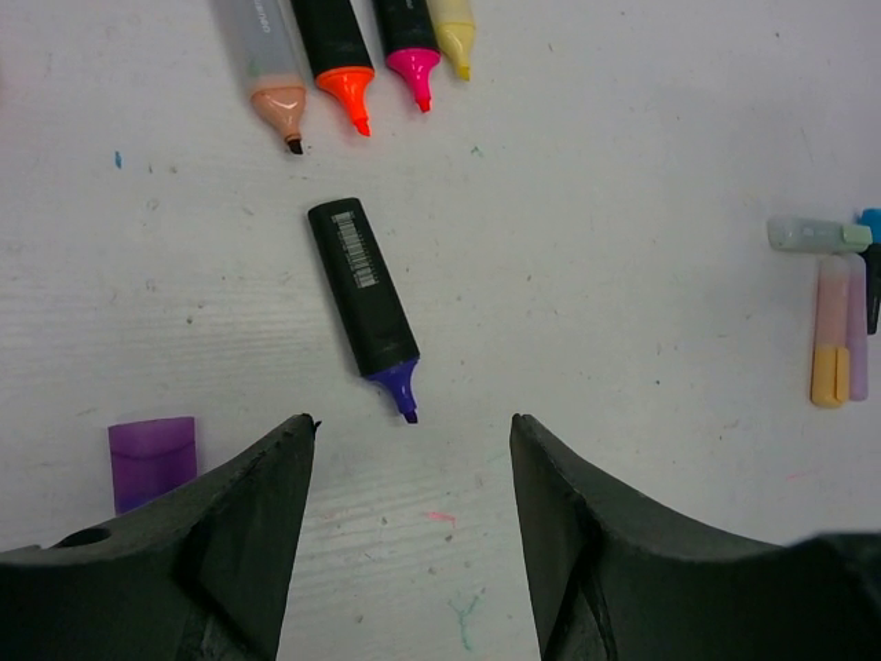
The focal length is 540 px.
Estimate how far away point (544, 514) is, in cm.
10.7
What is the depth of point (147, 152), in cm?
20.0
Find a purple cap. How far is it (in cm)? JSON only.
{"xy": [152, 450], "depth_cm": 18.0}
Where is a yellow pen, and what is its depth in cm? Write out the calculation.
Pixel: (460, 35)
Edge pixels: (438, 42), (473, 34)
Span in the image = √((473 - 438)² + (42 - 34)²) = 36 px
Real span ≈ 1.8 cm
Depth = focal length × real span / span in the image = 540 × 1.8 / 36 = 27.0 cm
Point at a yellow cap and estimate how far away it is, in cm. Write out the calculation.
Pixel: (830, 384)
Edge pixels: (830, 346), (830, 406)
Span in the image = 406 - 346 = 60 px
Real span ≈ 4.4 cm
Depth = focal length × real span / span in the image = 540 × 4.4 / 60 = 39.6 cm
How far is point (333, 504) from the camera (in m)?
0.221
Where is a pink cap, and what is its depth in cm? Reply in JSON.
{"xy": [858, 331], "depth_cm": 40.4}
